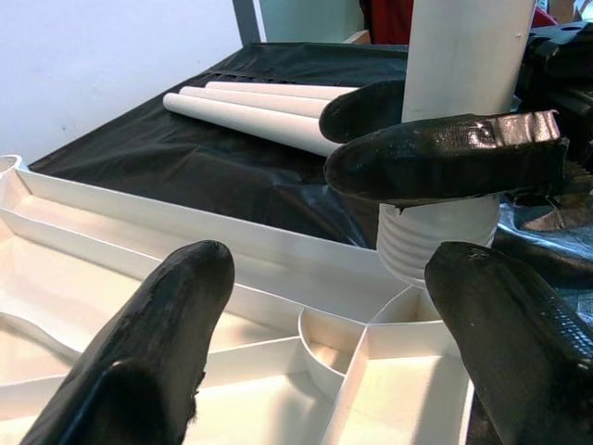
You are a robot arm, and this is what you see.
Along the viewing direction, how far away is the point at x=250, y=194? 33.5 cm.
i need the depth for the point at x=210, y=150 41.4 cm.
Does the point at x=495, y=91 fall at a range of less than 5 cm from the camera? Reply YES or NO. NO.
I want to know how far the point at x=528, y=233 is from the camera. 24.7 cm.
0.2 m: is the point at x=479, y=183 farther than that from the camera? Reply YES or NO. NO.
